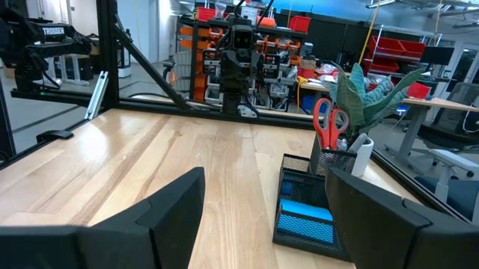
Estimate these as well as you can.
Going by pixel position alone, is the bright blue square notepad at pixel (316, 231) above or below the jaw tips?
below
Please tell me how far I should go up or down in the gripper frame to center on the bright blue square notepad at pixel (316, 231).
178 mm down
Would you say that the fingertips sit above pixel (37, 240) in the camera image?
yep
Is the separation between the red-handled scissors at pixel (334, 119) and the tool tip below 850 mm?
yep
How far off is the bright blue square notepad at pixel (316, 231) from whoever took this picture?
322 mm
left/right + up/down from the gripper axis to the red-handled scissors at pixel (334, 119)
159 mm right / 70 mm down
